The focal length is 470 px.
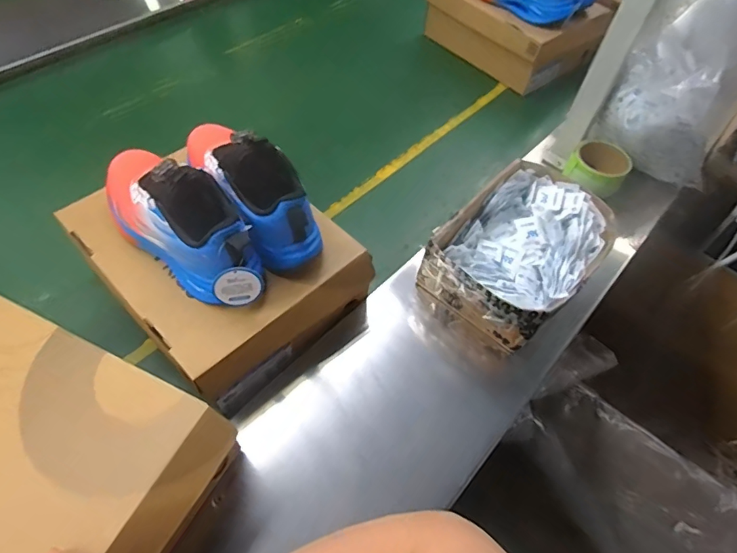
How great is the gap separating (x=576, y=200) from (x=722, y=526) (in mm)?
498

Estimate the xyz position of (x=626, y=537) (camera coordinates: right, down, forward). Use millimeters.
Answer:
(410, 415, 753)

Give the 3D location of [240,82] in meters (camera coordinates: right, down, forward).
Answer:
(-0.258, -0.392, 0.957)

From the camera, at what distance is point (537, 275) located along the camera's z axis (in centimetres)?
60.9

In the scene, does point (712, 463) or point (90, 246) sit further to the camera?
point (712, 463)

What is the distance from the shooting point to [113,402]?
41.3cm

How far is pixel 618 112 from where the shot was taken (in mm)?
728

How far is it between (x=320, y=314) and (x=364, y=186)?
1.011ft

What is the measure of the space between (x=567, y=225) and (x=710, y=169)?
1.341 feet

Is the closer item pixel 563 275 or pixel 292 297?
pixel 292 297

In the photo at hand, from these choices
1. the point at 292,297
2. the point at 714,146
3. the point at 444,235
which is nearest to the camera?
the point at 292,297

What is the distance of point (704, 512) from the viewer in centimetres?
66.8

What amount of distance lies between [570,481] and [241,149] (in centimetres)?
70.1

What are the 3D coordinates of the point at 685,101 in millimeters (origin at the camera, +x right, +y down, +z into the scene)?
(435, -240, 649)

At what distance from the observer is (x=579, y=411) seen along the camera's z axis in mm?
747

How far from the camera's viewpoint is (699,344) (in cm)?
104.1

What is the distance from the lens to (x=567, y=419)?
76.2cm

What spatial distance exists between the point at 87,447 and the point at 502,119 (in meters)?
0.864

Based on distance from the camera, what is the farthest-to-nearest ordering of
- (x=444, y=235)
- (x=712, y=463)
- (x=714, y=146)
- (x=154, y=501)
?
(x=712, y=463) > (x=714, y=146) > (x=444, y=235) > (x=154, y=501)

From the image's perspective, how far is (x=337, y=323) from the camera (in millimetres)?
614

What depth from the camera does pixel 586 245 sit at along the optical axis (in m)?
0.632

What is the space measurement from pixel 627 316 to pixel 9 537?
1.136 metres

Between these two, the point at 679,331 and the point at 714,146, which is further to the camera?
the point at 679,331
